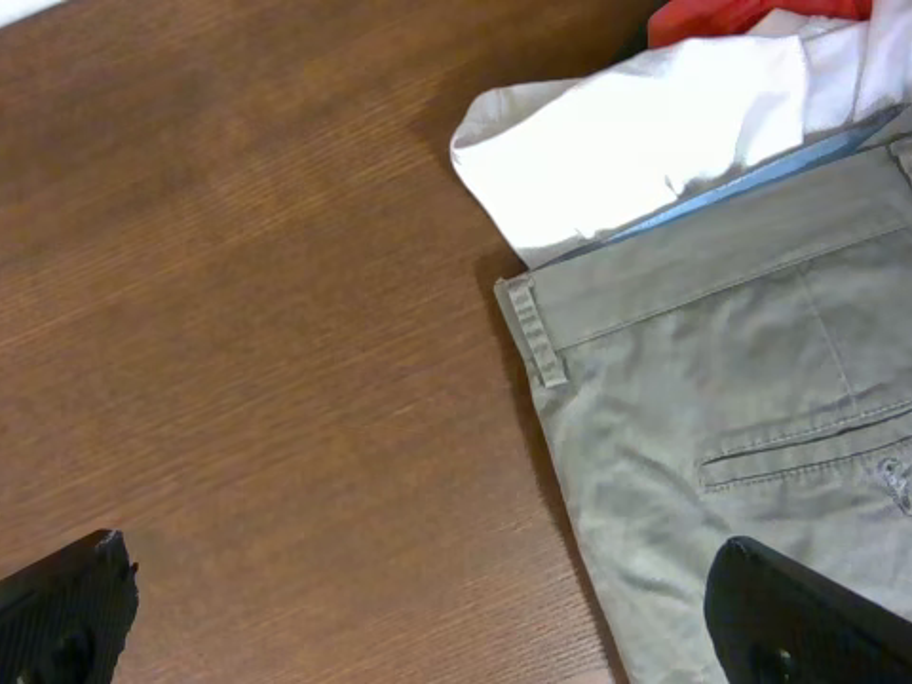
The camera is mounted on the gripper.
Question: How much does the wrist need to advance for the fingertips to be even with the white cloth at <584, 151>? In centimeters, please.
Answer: Looking down the gripper's axis, the fingertips are behind the white cloth at <584, 151> by 20.7 cm.

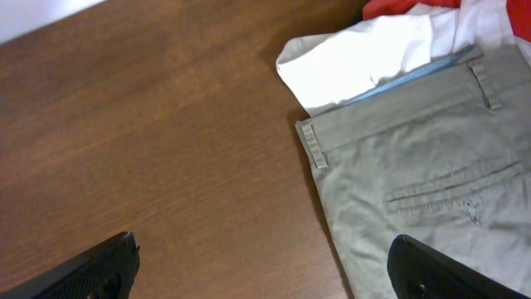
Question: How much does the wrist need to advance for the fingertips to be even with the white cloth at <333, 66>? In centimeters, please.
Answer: Looking down the gripper's axis, the fingertips are behind the white cloth at <333, 66> by 20.7 cm.

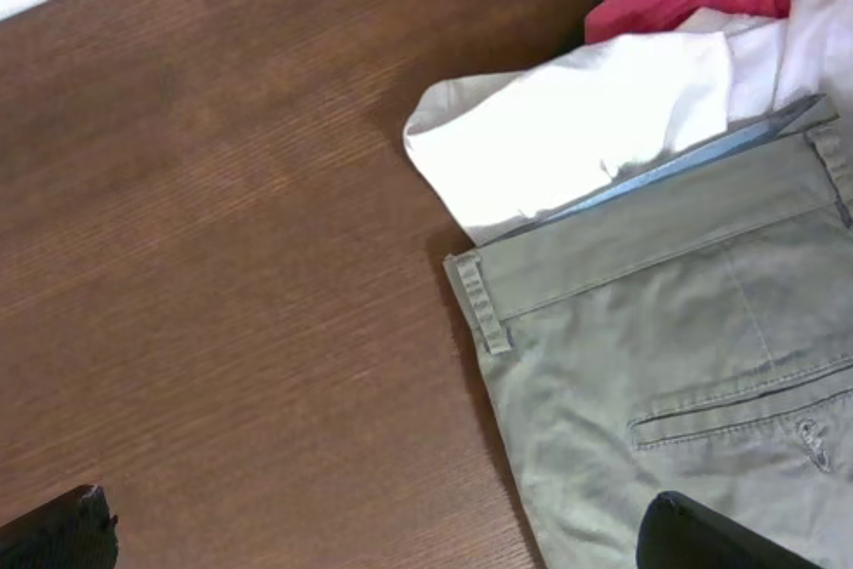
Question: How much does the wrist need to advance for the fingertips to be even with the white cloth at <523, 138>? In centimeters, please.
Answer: Looking down the gripper's axis, the fingertips are behind the white cloth at <523, 138> by 20.7 cm.

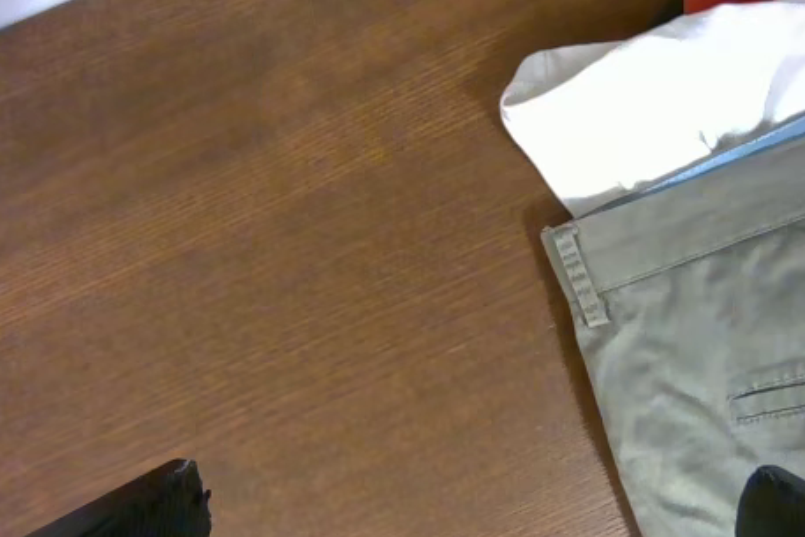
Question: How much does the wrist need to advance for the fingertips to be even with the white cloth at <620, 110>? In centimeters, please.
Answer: Looking down the gripper's axis, the fingertips are behind the white cloth at <620, 110> by 20.7 cm.

